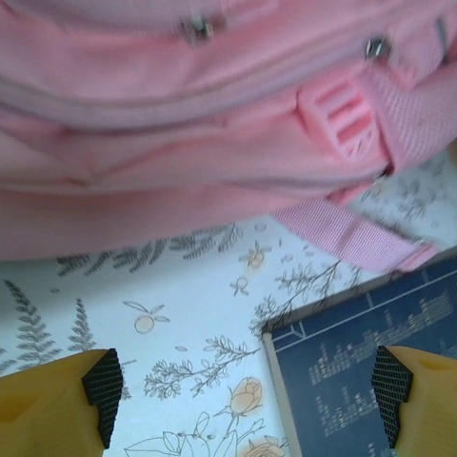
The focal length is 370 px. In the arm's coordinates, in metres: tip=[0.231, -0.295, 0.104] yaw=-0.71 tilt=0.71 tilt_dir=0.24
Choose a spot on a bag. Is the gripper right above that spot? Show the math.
Bag: at (100, 126)
Spot straight below the gripper: (163, 322)
Error right in the picture ≈ -0.034 m
Error up in the picture ≈ 0.073 m
Picture right, in the arm's axes = (cos(yaw), sin(yaw)) = (cos(-0.71), sin(-0.71)) = (0.758, -0.652)
Picture up, in the arm's axes = (-sin(yaw), cos(yaw)) = (0.652, 0.758)
Move = error right × picture right + error up × picture up = -0.034 × (0.758, -0.652) + 0.073 × (0.652, 0.758) = (0.022, 0.078) m
Target = tip + move = (0.231, -0.295) + (0.022, 0.078) = (0.253, -0.217) m
Length of the move = √(0.022² + 0.078²) = 0.081 m
Lined up (within 0.02 m)? 0.081 ≥ 0.02, so no
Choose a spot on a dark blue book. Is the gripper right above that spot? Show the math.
Dark blue book: at (443, 309)
Spot straight below the gripper: (163, 322)
Error right in the picture ≈ 0.178 m
Error up in the picture ≈ -0.005 m, after correcting for the viewing angle (in raw pixels, the point is above the landing spot)
Picture right, in the arm's axes = (cos(yaw), sin(yaw)) = (cos(-0.71), sin(-0.71)) = (0.758, -0.652)
Picture up, in the arm's axes = (-sin(yaw), cos(yaw)) = (0.652, 0.758)
Move = error right × picture right + error up × picture up = 0.178 × (0.758, -0.652) + (-0.005) × (0.652, 0.758) = (0.132, -0.120) m
Target = tip + move = (0.231, -0.295) + (0.132, -0.120) = (0.363, -0.415) m
Length of the move = √(0.132² + (-0.120)²) = 0.178 m
Lined up (within 0.02 m)? 0.178 ≥ 0.02, so no
